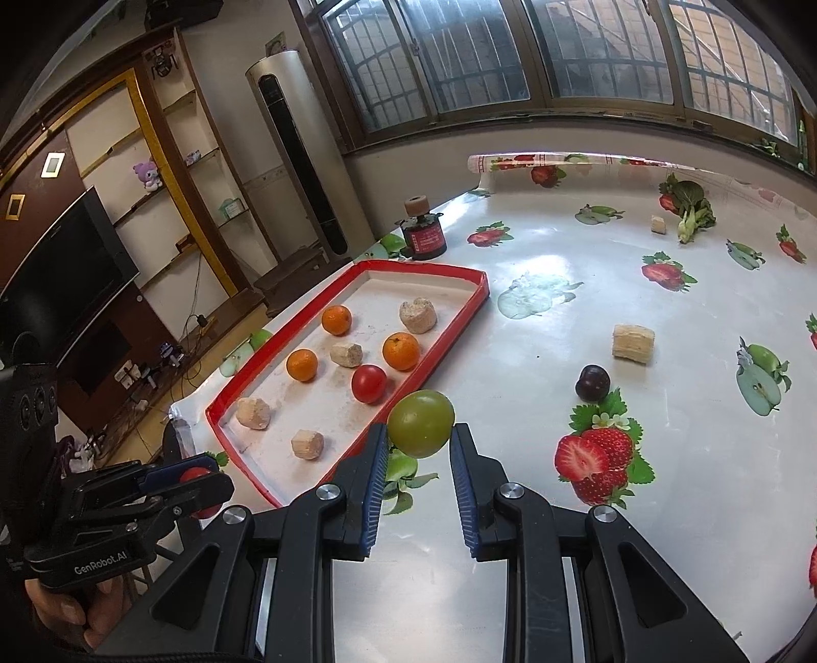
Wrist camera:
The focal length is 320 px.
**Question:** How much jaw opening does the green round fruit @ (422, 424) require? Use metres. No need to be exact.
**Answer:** 0.03 m.

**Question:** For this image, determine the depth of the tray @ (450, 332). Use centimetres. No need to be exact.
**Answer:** 28 cm.

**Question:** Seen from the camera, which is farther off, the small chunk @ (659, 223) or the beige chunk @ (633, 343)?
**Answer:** The small chunk.

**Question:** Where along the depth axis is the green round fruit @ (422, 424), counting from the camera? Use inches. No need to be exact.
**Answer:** 5 in.

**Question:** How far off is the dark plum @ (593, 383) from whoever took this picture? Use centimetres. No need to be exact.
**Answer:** 20 cm.

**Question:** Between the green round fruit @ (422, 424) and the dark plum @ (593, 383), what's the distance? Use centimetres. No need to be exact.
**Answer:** 15 cm.

